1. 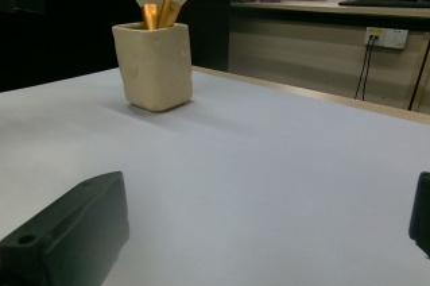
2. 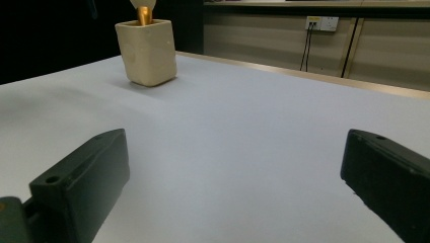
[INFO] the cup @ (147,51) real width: 9.6 cm.
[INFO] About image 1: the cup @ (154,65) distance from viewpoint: 37.5 cm.
